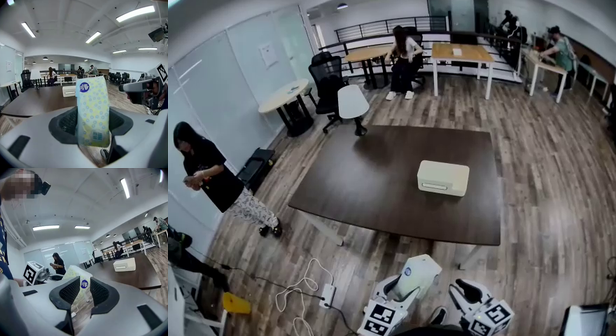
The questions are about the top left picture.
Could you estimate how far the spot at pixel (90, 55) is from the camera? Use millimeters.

3933 mm.

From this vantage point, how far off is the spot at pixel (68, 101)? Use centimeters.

52.8 cm.

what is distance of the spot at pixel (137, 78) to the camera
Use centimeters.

281.5 cm.

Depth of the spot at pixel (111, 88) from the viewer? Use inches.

120.1 in.

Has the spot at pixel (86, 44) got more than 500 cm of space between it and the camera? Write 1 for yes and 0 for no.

0

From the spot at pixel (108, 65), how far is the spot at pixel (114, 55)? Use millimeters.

1369 mm.

